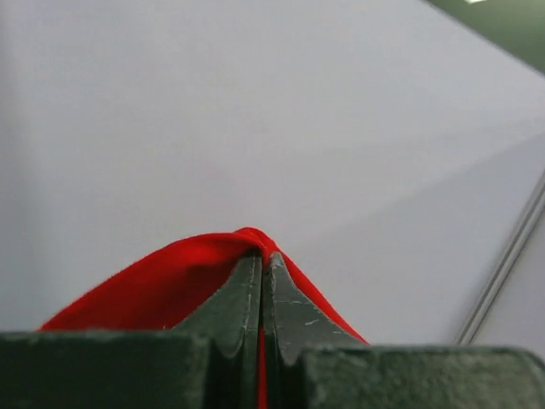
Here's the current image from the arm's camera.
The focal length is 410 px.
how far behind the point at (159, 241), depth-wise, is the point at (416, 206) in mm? 147 millimetres
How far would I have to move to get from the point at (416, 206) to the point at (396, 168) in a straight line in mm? 105 millimetres
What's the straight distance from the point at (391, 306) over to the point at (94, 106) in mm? 752 millimetres
